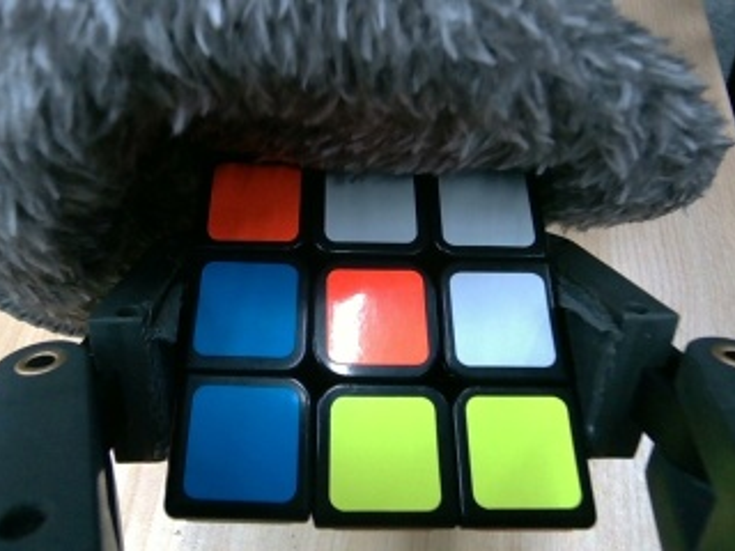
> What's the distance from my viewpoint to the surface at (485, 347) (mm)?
Approx. 77 millimeters
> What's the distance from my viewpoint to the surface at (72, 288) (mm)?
Approx. 95 millimeters
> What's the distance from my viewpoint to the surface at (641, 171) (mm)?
Approx. 87 millimeters
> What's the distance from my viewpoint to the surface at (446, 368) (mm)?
Approx. 76 millimeters
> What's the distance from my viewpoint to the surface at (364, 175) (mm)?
Approx. 87 millimeters
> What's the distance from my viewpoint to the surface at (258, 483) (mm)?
Approx. 67 millimeters
